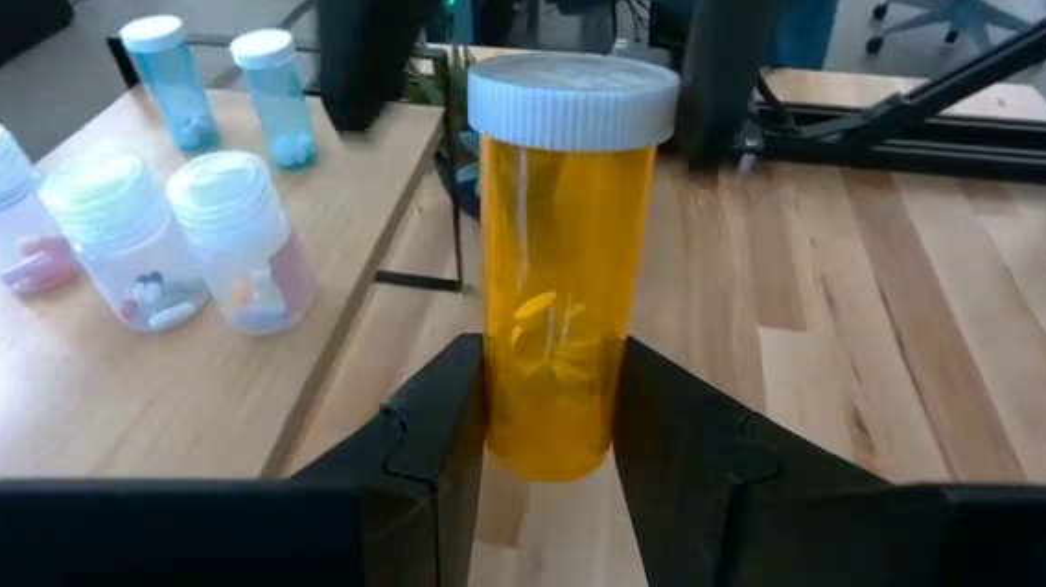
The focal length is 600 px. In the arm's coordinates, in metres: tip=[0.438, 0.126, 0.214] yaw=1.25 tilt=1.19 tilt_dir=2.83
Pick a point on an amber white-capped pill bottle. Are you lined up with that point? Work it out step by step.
Amber white-capped pill bottle: pixel (562, 275)
Where the gripper would land if it went straight down: (556, 364)
Error right in the picture ≈ 0.000 m
Error up in the picture ≈ -0.009 m, after correcting for the viewing angle (in raw pixels, the point is above the landing spot)
Picture right, in the arm's axes = (cos(yaw), sin(yaw)) = (cos(1.25), sin(1.25)) = (0.315, 0.949)
Picture up, in the arm's axes = (-sin(yaw), cos(yaw)) = (-0.949, 0.315)
Move = error right * picture right + error up * picture up = 0.000 * (0.315, 0.949) + (-0.009) * (-0.949, 0.315) = (0.009, -0.003) m
Target = tip + move = (0.438, 0.126) + (0.009, -0.003) = (0.447, 0.123) m
Distance to move = sqrt(0.009^2 + (-0.003)^2) = 0.009 m
Lined up (within 0.02 m)? 0.009 < 0.02, so yes
